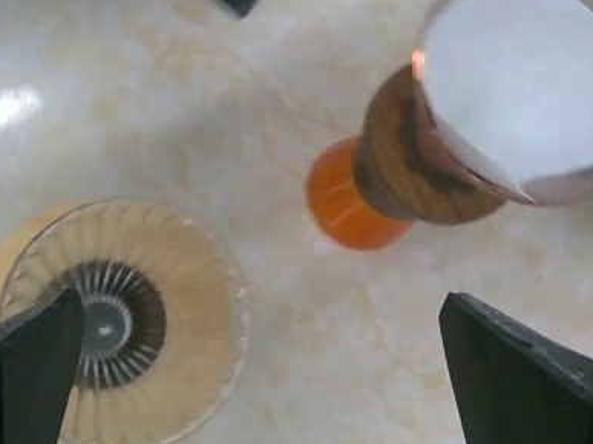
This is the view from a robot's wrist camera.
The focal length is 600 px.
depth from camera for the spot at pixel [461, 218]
345 millimeters
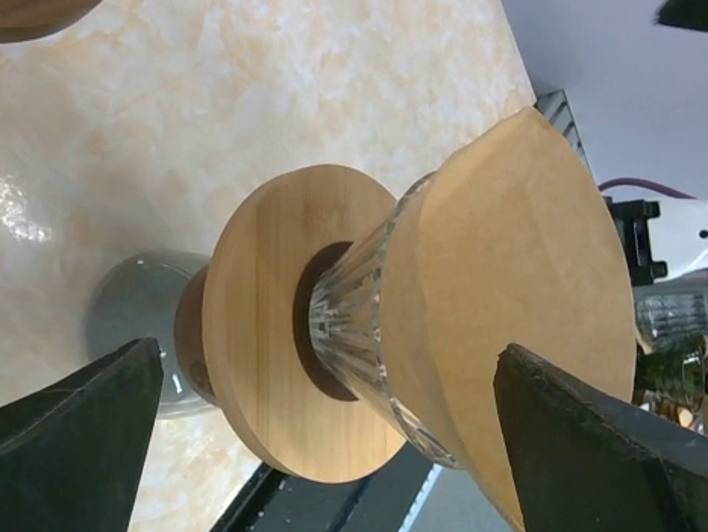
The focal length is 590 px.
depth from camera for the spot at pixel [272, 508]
366 millimeters
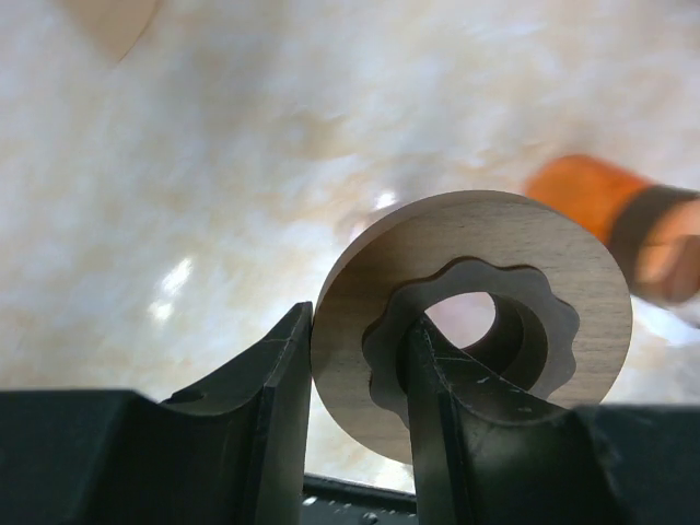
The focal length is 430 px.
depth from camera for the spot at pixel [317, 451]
345 millimeters
